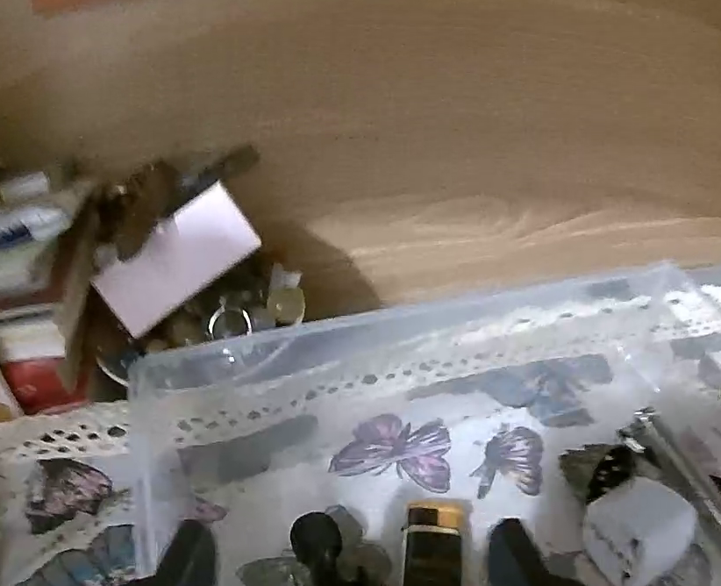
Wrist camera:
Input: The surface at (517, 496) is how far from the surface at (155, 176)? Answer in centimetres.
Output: 21.4 centimetres
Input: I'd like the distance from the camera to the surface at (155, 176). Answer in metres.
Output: 0.226 metres
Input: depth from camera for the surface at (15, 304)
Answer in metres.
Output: 0.171 metres
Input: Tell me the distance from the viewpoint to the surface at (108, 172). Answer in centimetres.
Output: 26.3 centimetres
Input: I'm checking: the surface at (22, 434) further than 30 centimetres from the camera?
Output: No
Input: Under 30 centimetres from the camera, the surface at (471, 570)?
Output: Yes
